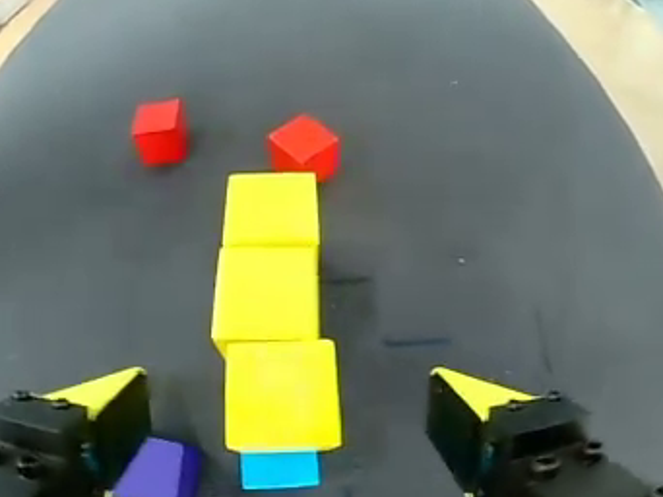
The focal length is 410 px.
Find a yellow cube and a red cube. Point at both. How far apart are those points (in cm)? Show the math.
Yellow cube: at (280, 381), depth ≈ 10.5 cm
Red cube: at (301, 146), depth ≈ 23.4 cm
Gap in the image plane ≈ 8.9 cm
Depth gap = 23.4 - 10.5 = 12.9 cm
Straight-line distance = sqrt(gap in the image plane^2 + depth gap^2) = sqrt(8.9^2 + 12.9^2) = 15.7 cm
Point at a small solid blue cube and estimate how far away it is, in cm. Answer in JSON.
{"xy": [262, 468], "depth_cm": 14.1}
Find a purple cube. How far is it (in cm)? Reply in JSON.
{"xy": [159, 478], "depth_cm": 13.6}
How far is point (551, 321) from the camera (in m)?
0.20
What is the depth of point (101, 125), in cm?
29.2
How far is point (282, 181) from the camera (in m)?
0.14
